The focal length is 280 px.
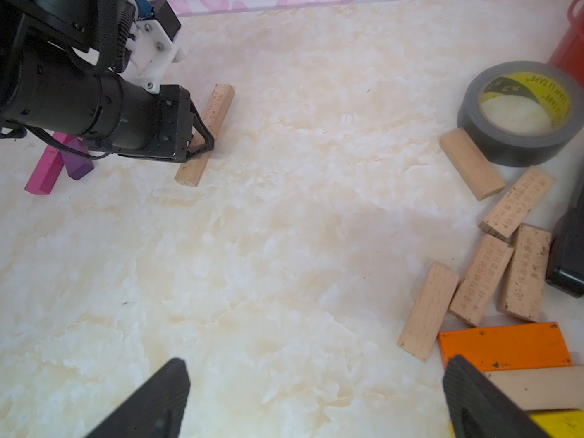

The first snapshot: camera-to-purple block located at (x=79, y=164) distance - 413 millimeters
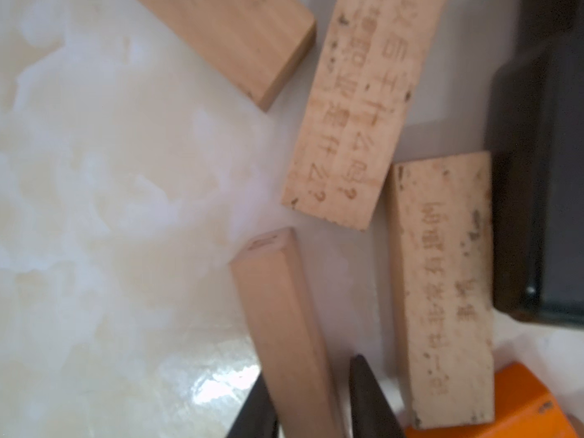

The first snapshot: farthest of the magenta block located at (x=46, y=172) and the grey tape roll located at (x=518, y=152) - The magenta block
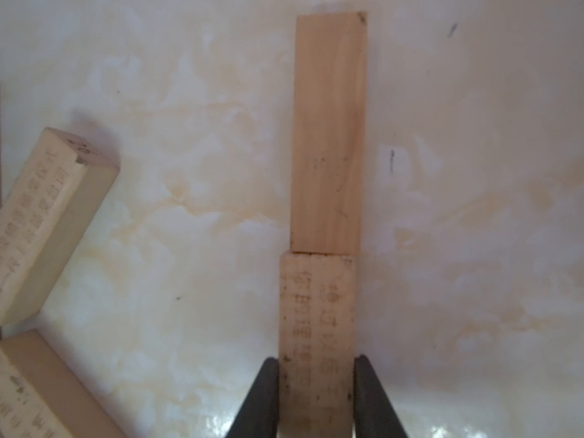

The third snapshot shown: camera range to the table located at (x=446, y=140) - 97 millimeters
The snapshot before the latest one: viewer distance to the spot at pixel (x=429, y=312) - 76 millimeters
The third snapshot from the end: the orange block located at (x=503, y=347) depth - 210 millimeters
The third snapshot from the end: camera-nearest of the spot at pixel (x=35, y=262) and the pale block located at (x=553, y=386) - The pale block located at (x=553, y=386)
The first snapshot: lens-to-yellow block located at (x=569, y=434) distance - 179 millimeters
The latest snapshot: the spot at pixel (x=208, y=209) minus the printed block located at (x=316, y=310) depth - 28 millimeters
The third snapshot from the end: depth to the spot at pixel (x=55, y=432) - 291 millimeters
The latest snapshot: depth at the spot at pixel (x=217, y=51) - 114 millimeters
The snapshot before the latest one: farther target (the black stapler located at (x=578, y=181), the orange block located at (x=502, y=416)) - The orange block
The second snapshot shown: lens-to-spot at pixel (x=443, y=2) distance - 61 millimeters
